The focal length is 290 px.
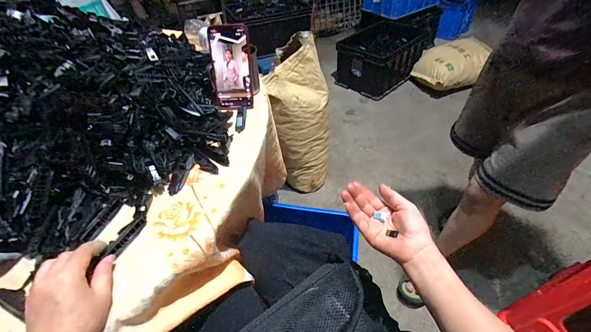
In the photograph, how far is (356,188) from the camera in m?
0.431

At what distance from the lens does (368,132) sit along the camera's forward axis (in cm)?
174.5

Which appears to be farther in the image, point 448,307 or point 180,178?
point 180,178

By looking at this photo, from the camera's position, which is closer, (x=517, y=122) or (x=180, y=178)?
(x=180, y=178)

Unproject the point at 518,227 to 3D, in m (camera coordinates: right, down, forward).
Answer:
(0.948, 0.261, 1.241)

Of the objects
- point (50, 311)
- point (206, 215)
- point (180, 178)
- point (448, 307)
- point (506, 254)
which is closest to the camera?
point (50, 311)

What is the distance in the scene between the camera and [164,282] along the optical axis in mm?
355

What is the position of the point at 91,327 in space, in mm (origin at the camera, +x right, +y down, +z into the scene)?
(-208, 164, 297)

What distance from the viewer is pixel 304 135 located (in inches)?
48.95

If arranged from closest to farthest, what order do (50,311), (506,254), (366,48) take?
(50,311) < (506,254) < (366,48)

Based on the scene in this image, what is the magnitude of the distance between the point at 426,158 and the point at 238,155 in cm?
138.3

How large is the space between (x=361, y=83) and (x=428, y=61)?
450 mm

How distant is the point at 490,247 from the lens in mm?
1172

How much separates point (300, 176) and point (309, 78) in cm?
45.7

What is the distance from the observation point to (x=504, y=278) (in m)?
1.125

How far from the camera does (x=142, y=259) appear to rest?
374mm

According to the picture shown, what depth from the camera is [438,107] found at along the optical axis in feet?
6.178

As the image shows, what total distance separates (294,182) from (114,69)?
100.1 centimetres

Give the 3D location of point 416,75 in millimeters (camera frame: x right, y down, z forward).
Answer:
(818, -611, 1970)

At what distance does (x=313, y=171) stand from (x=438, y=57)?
1.188m

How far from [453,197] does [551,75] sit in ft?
2.974

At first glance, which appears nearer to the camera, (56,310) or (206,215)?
(56,310)

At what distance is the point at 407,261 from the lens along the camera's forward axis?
1.248 ft
